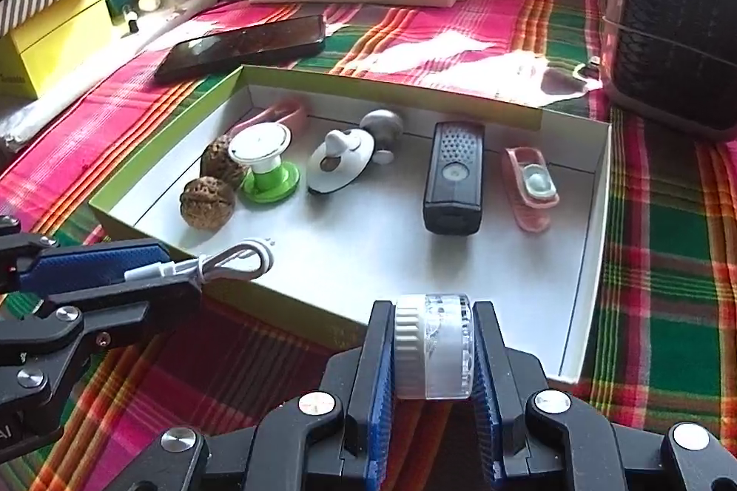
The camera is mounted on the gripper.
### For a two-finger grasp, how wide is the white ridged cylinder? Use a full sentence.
From the image, the width of the white ridged cylinder is estimated at 18 millimeters.

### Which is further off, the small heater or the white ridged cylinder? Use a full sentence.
Looking at the small heater and the white ridged cylinder, the one further back is the small heater.

